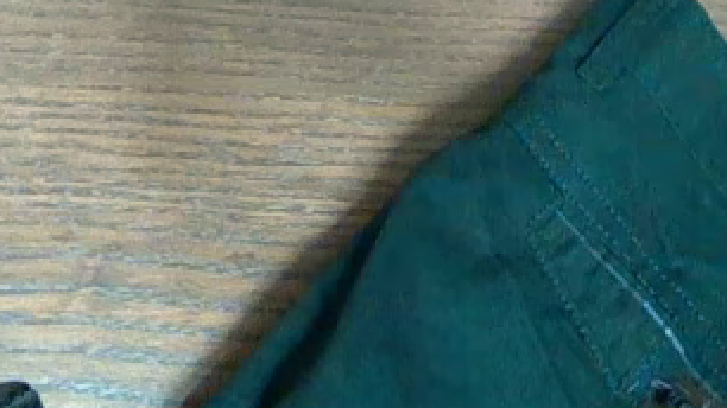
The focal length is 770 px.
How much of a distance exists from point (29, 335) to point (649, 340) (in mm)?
218

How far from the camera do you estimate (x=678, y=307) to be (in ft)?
0.971

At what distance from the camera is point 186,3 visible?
0.907 feet

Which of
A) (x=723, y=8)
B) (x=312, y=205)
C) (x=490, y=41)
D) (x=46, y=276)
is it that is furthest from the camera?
(x=723, y=8)

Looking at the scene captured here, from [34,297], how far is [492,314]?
15.6cm

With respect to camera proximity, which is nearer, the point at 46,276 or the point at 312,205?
the point at 46,276

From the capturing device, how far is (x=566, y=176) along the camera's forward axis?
28.4 centimetres

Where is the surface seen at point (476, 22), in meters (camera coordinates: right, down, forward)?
(0.044, -0.072, 0.300)

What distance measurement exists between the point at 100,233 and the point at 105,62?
0.198 feet

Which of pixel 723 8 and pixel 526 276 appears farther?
pixel 723 8

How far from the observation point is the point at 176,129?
0.890ft

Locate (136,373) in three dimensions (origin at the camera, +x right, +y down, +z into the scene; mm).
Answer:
(-76, 56, 260)

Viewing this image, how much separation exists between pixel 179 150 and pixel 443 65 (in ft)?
0.343

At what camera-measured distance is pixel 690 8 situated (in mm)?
291

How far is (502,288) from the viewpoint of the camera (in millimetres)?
276

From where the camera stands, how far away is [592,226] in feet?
0.941

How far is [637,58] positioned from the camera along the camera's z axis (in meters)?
0.291

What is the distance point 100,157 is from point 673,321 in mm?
217

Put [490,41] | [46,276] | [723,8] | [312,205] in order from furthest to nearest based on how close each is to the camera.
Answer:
[723,8], [490,41], [312,205], [46,276]

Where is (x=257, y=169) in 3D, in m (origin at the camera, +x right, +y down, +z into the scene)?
(-0.038, -0.013, 0.276)

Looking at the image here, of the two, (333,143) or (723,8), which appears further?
(723,8)

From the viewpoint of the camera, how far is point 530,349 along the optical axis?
27.8cm

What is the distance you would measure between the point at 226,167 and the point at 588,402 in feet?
0.503
